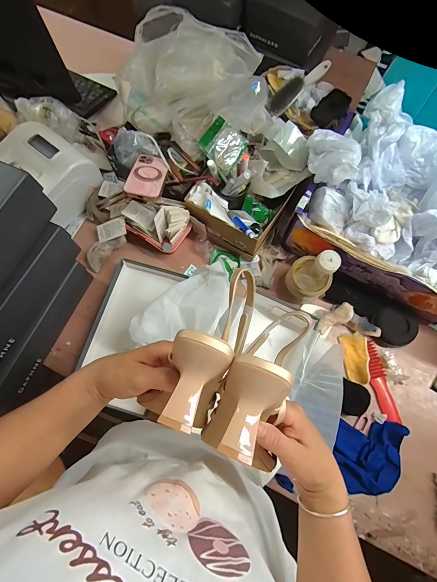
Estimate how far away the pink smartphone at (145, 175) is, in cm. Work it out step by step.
Opposite edges: (152, 156), (139, 198)
Physical size across the line of sight ~ 9.4 cm
Size in the image = sqrt((152 - 139)**2 + (198 - 156)**2) = 44 px
Focal length ~ 290 px
Depth = focal length * physical size / size in the image = 290 * 9.4 / 44 = 62.0 cm
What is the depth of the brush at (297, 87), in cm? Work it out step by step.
Opposite edges: (269, 114), (329, 60)
Physical size across the line of sight ~ 19.0 cm
Size in the image = sqrt((329 - 269)**2 + (114 - 60)**2) = 81 px
Depth = focal length * physical size / size in the image = 290 * 19.0 / 81 = 68.0 cm
